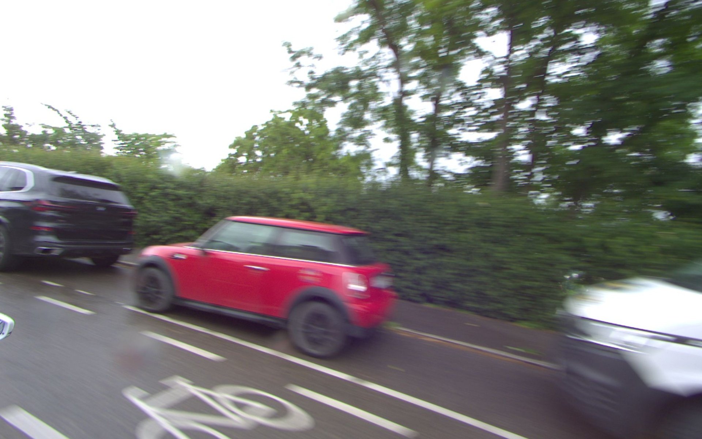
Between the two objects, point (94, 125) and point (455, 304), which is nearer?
point (455, 304)

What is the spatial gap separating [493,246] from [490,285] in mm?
720

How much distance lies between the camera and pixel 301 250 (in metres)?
4.34

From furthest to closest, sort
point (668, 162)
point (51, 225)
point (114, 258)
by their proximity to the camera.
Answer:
point (114, 258) > point (668, 162) > point (51, 225)

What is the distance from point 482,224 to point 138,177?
948cm

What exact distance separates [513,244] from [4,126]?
19481 mm

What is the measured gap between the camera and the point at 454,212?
7.09m

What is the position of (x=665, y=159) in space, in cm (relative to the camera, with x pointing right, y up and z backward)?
(557, 120, -643)

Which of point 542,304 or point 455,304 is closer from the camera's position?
point 542,304

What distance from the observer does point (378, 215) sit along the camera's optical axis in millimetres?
7745

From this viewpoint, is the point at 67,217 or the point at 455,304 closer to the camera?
the point at 67,217

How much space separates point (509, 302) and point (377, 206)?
10.1ft

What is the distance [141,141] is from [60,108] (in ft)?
11.3

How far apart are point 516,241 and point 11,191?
338 inches

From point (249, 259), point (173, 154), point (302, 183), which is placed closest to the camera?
point (249, 259)

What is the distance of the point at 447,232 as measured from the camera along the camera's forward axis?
7.14 meters

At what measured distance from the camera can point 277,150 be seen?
880 inches

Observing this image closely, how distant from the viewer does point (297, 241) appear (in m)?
4.27

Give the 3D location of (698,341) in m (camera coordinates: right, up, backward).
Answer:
(2.20, -0.69, -2.29)

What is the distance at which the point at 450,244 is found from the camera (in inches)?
276

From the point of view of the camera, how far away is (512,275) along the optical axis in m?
6.59

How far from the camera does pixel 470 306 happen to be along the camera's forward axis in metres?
6.99

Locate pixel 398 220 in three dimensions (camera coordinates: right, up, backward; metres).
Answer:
(0.96, 0.19, -7.56)
